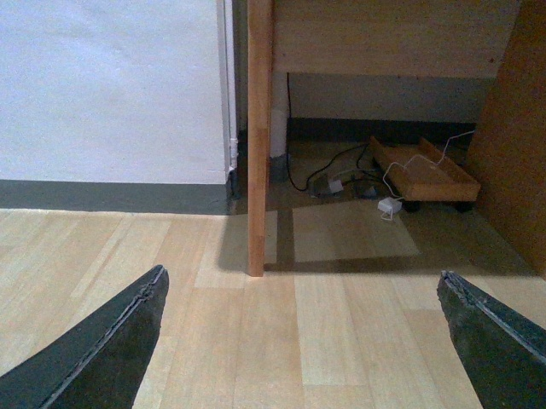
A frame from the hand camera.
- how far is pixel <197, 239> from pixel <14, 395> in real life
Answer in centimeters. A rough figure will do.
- Pixel <14, 395> and pixel <197, 239> sit about 93 centimeters from each other.
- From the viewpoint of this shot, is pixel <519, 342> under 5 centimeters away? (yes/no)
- No
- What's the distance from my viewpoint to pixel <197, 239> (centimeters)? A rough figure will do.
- The camera is separated from pixel <197, 239> by 97 centimeters.
